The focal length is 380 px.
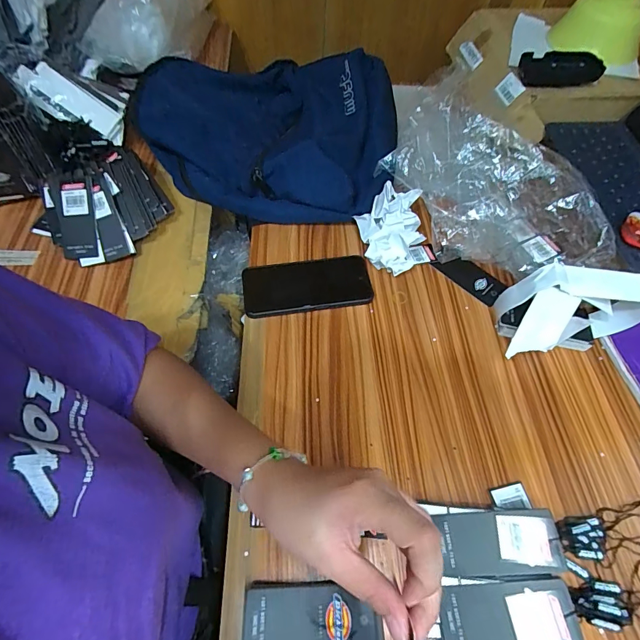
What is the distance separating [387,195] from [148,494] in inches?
18.56

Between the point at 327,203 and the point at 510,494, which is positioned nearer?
the point at 510,494

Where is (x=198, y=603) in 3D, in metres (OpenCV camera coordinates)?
(-0.127, 0.296, 0.393)

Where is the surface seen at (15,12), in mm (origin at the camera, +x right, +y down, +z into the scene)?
(-455, -460, 563)

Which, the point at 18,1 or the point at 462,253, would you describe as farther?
the point at 18,1

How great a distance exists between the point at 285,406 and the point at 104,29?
749mm

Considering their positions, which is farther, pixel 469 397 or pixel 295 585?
pixel 469 397

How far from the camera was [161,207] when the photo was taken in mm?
544

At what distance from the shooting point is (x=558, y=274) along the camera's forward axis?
0.419 metres

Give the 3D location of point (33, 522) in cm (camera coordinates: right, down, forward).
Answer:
(-14.3, 10.2, 18.8)

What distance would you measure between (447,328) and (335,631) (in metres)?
0.343

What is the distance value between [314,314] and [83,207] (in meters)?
0.347

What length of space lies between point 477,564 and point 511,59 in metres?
0.669

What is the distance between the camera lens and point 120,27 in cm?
68.0

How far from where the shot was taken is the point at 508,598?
32.3cm

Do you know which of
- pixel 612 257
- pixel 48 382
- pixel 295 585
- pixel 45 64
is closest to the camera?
pixel 48 382

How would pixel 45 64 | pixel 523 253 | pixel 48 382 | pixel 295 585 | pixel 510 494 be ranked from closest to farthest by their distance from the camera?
pixel 48 382 → pixel 295 585 → pixel 510 494 → pixel 523 253 → pixel 45 64

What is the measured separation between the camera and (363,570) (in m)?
0.204

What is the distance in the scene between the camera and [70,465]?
0.205m

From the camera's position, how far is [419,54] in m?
1.029

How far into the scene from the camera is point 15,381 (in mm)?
204

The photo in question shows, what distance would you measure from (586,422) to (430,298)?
9.16 inches

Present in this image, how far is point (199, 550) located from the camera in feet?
1.376
